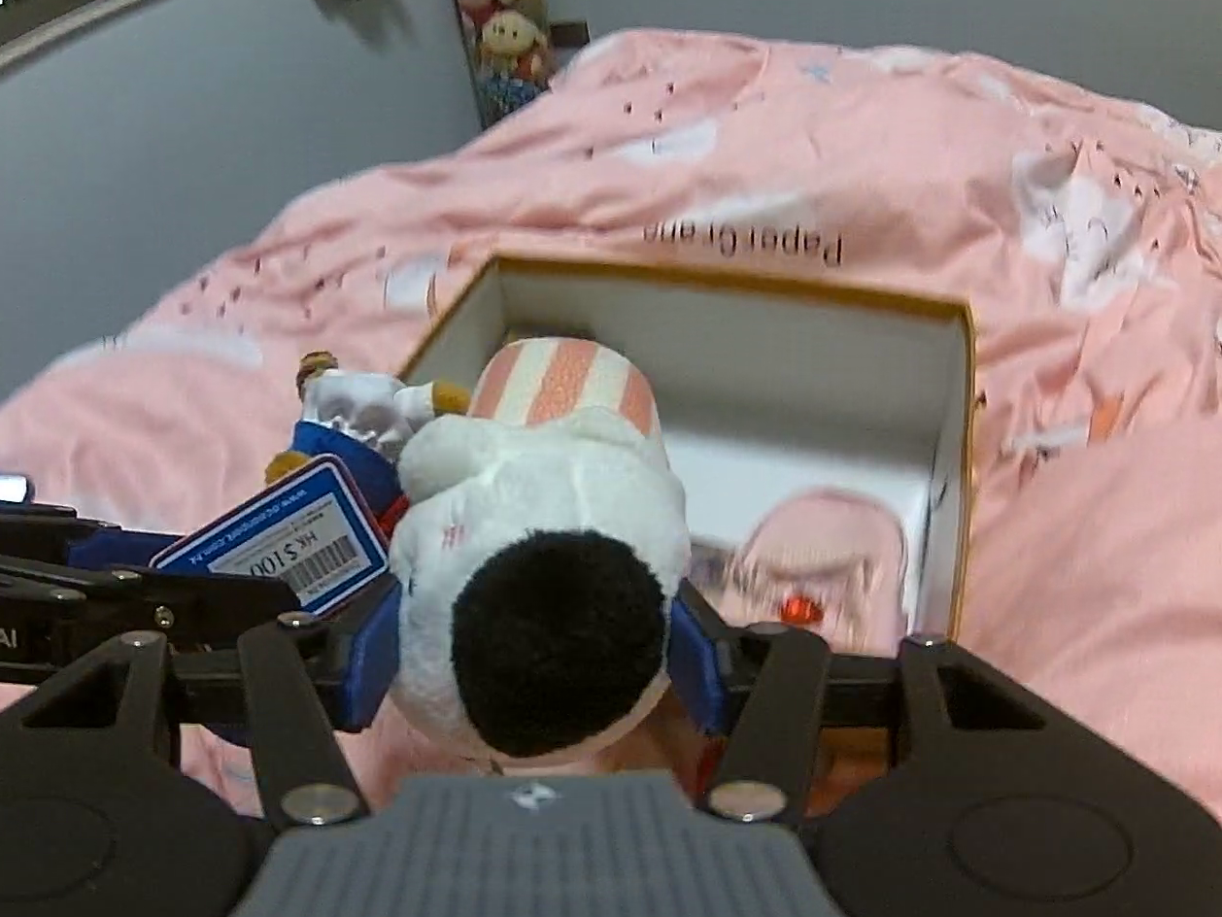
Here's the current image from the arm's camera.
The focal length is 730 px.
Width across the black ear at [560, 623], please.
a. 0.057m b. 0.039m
b. 0.039m
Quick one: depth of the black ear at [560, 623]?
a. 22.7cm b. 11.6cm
b. 11.6cm
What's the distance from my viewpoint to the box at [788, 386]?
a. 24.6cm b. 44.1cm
b. 44.1cm
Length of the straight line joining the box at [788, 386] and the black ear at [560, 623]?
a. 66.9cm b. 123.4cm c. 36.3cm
c. 36.3cm
